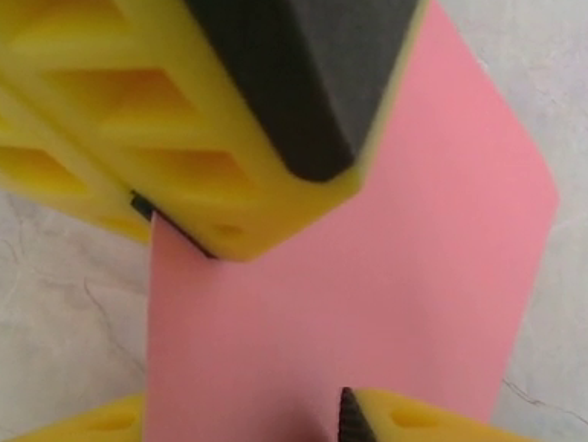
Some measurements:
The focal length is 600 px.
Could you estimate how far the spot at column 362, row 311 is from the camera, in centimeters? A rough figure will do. 11
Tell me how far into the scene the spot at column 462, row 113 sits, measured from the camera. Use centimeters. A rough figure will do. 16
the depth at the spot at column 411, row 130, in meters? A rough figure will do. 0.14
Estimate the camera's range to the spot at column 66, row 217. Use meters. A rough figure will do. 0.12
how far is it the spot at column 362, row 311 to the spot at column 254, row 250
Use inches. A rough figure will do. 2
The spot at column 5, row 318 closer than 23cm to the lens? Yes.
